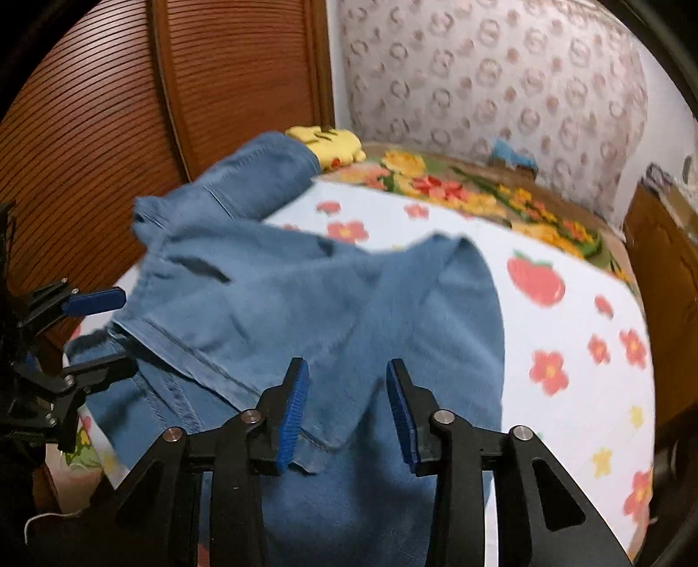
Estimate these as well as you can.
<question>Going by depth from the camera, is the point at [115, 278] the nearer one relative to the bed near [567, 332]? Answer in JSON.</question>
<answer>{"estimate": false}</answer>
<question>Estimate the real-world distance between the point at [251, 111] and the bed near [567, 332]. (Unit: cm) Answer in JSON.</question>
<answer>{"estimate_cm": 102.4}</answer>
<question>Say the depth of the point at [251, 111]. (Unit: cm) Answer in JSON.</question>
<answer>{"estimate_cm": 74.9}</answer>
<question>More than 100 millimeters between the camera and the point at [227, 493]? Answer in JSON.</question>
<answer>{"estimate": false}</answer>
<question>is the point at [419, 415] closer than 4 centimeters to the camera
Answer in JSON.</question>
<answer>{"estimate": false}</answer>
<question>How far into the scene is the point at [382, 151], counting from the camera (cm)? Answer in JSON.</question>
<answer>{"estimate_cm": 109.2}</answer>
